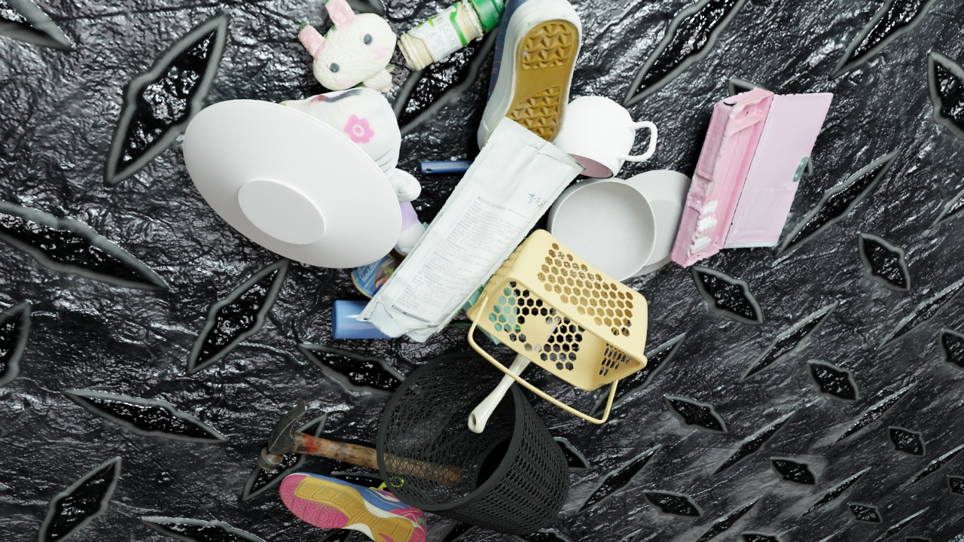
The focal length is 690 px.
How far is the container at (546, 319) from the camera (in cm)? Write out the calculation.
Edge pixels: (471, 429), (645, 299)
Real span ≈ 24.7 cm
Span in the image = √((645 − 471)² + (429 − 299)²) = 217 px
Depth = focal length × real span / span in the image = 690 × 24.7 / 217 = 78.5 cm
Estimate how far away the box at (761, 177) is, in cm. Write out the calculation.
Edge pixels: (757, 88), (698, 260)
Real span ≈ 23.6 cm
Span in the image = √((757 − 698)² + (260 − 88)²) = 182 px
Depth = focal length × real span / span in the image = 690 × 23.6 / 182 = 89.5 cm
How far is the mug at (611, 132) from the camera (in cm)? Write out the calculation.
Edge pixels: (553, 142), (657, 142)
Real span ≈ 11.4 cm
Span in the image = 657 − 553 = 104 px
Depth = focal length × real span / span in the image = 690 × 11.4 / 104 = 75.6 cm
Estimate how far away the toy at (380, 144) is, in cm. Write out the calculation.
Edge pixels: (285, 100), (406, 254)
Real span ≈ 20.4 cm
Span in the image = √((406 − 285)² + (254 − 100)²) = 196 px
Depth = focal length × real span / span in the image = 690 × 20.4 / 196 = 71.8 cm
